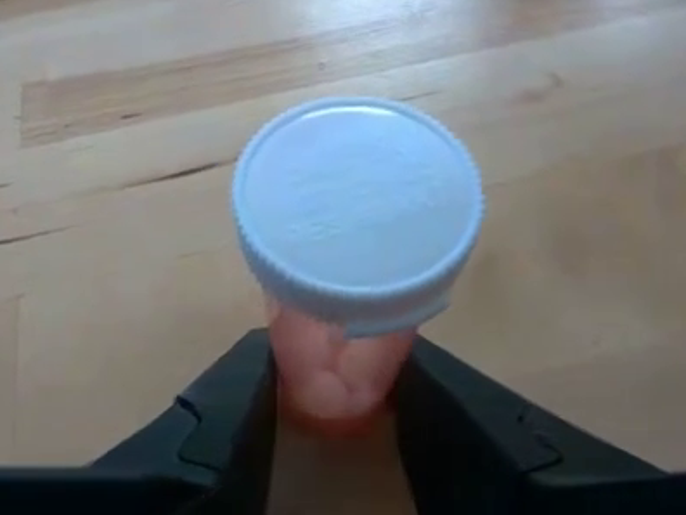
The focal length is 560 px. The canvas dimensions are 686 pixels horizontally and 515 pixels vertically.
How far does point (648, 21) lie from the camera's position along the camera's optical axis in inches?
6.29

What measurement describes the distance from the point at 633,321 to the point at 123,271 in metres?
0.11

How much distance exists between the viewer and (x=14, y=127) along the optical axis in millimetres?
141

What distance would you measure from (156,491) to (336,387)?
0.178ft

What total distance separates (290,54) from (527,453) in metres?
0.12

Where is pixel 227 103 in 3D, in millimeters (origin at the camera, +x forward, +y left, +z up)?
(145, 30, 40)

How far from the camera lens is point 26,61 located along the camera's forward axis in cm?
15.3

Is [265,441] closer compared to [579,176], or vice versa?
[265,441]

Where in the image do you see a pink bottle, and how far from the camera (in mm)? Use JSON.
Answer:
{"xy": [350, 266], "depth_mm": 54}

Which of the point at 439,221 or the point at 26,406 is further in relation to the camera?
the point at 26,406

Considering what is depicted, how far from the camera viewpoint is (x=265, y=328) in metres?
0.11

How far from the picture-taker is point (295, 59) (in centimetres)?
15.3

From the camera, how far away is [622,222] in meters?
0.13

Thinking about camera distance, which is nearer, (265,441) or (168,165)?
(265,441)

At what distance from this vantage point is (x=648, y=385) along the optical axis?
109 mm

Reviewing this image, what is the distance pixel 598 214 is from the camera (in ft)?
0.42

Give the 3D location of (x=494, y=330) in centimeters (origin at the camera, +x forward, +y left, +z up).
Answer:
(11.4, -3.0, -1.4)

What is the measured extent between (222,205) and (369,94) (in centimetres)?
4.9
